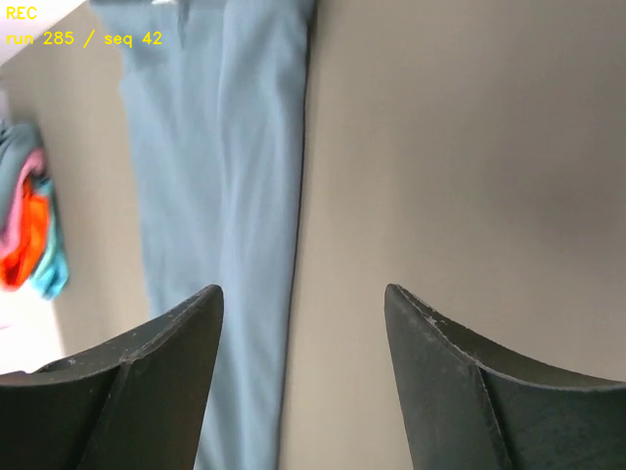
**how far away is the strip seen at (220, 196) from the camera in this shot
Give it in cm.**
30.7

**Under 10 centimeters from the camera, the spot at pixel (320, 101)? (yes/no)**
No.

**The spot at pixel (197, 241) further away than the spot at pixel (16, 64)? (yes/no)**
No.

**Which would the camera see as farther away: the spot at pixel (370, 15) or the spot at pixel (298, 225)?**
spot at pixel (298, 225)

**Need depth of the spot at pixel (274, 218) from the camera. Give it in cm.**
26.6

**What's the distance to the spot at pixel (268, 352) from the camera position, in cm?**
30.0

